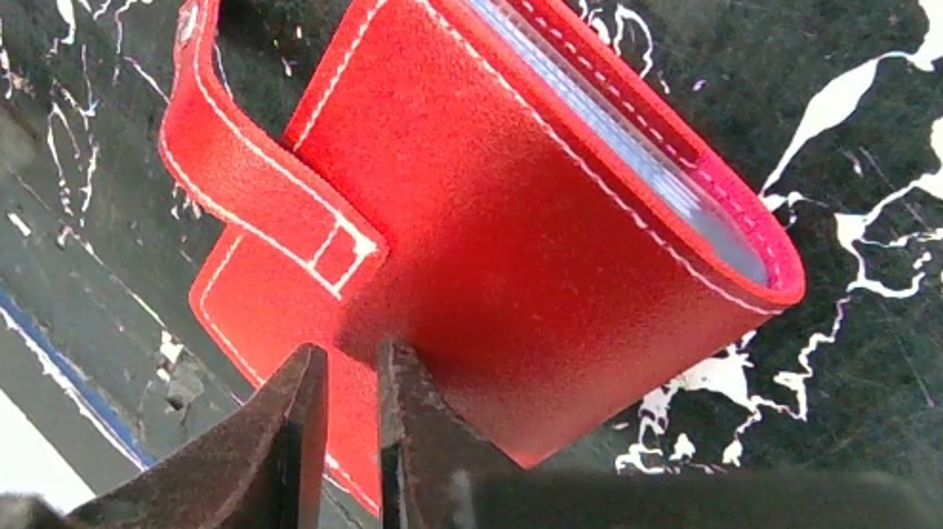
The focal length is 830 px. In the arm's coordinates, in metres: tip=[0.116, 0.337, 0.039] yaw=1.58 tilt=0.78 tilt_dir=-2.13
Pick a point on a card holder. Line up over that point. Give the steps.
Card holder: at (498, 217)
Going straight down, the gripper lands at: (360, 352)
Error right in the image ≈ 0.027 m
Error up in the image ≈ 0.035 m
Image right, in the arm's axes = (cos(yaw), sin(yaw)) = (cos(1.58), sin(1.58)) = (-0.009, 1.000)
Image up, in the arm's axes = (-sin(yaw), cos(yaw)) = (-1.000, -0.009)
Move = error right · image right + error up · image up = 0.027 · (-0.009, 1.000) + 0.035 · (-1.000, -0.009) = (-0.035, 0.027) m
Goal = tip + move = (0.116, 0.337) + (-0.035, 0.027) = (0.081, 0.364) m
Length of the move = √((-0.035)² + 0.027²) = 0.044 m
Lined up already (within 0.02 m)? 0.044 ≥ 0.02, so no
